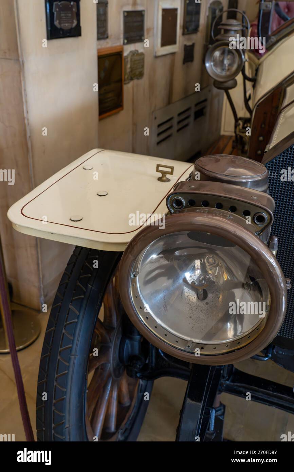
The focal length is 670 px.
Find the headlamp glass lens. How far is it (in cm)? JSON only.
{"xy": [199, 288], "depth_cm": 109.7}
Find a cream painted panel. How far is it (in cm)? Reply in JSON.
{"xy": [95, 209], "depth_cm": 125.3}
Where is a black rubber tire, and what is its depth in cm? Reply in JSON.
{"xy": [76, 350], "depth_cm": 130.2}
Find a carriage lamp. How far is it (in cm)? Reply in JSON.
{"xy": [208, 267], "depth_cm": 109.7}
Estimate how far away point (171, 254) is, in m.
1.096
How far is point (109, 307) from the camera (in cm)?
146.3
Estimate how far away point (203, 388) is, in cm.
130.7
